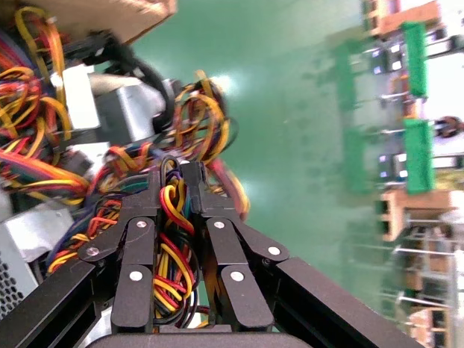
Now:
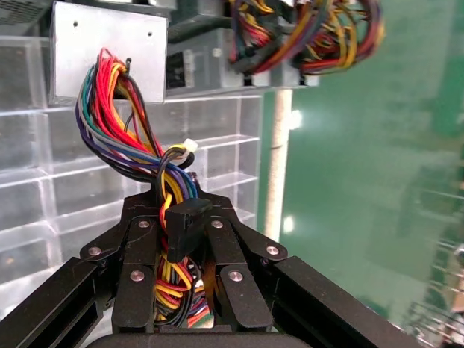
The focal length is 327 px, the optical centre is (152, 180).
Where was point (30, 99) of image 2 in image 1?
out of view
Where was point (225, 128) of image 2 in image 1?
hidden
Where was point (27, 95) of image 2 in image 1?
out of view
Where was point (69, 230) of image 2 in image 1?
out of view
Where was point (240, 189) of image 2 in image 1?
hidden
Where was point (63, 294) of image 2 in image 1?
on the gripper
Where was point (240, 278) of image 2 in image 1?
on the gripper
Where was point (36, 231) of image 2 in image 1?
out of view
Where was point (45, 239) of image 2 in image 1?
out of view
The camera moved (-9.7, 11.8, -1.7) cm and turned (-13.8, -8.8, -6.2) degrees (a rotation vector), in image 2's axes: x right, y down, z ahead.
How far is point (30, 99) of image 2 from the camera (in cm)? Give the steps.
Same point in image 1: out of view, so can't triangulate
Depth ~ 36.8 cm
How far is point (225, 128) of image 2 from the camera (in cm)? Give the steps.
Same point in image 1: hidden, so can't triangulate
Depth ~ 55.6 cm
